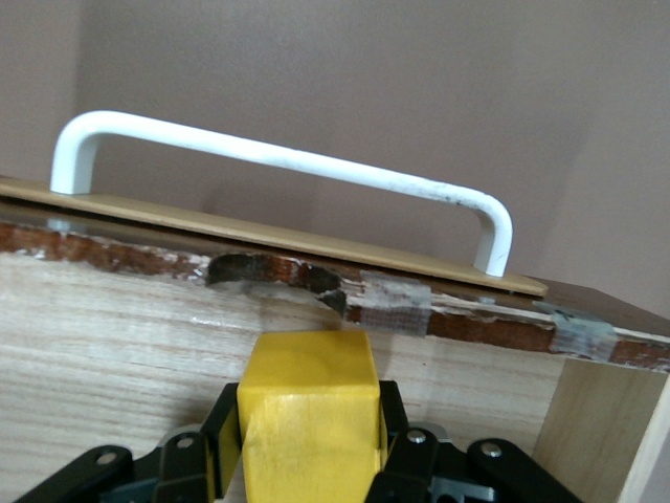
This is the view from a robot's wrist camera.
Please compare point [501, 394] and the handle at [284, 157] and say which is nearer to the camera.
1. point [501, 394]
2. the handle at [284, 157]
2.
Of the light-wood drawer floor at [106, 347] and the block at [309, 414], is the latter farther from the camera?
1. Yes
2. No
2.
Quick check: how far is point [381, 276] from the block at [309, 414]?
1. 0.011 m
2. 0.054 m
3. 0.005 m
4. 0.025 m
2.
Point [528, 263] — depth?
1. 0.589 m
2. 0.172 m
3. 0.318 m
3.
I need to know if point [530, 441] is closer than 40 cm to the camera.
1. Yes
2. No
1.
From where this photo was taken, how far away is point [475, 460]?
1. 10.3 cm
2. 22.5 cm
1.
